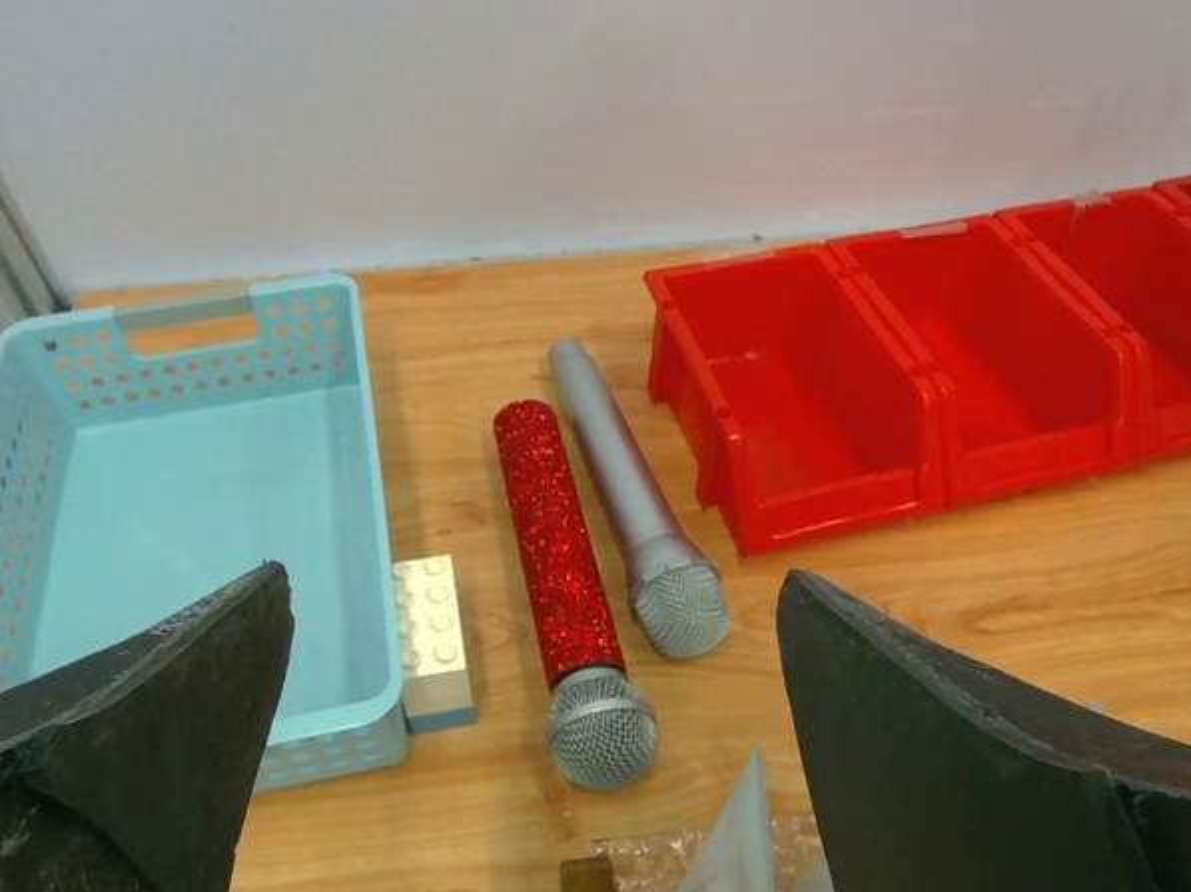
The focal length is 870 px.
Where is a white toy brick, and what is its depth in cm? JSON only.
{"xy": [429, 613], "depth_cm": 40.2}
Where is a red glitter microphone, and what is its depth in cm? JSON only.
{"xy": [599, 709], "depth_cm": 37.9}
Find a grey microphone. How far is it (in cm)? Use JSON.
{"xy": [683, 607], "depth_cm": 42.1}
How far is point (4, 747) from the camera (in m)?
0.07
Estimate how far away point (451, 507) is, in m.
0.52
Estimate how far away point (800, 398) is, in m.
0.56
